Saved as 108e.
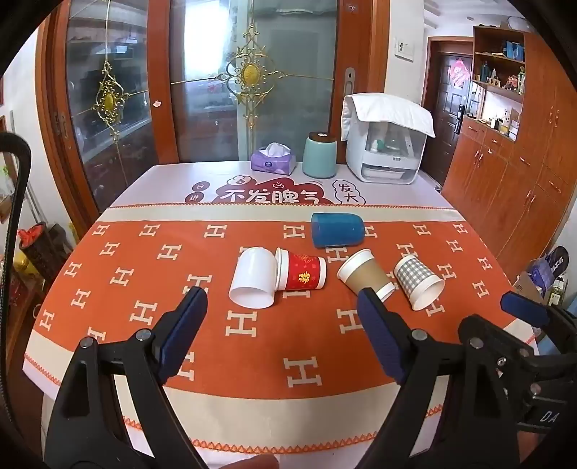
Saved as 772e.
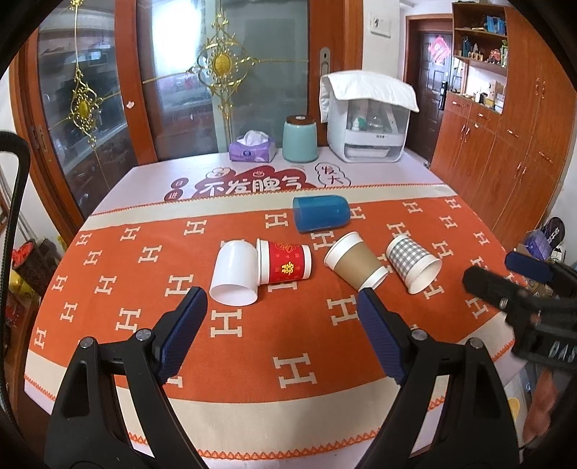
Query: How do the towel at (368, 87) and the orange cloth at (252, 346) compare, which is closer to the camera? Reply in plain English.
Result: In this photo, of the towel at (368, 87) and the orange cloth at (252, 346), the one closer to the camera is the orange cloth.
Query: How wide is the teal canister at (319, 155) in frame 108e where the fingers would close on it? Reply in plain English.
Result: The teal canister at (319, 155) in frame 108e measures 0.107 metres across.
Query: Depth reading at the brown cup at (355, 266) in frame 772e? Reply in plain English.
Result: Seen from the camera, the brown cup at (355, 266) in frame 772e lies at a depth of 0.304 metres.
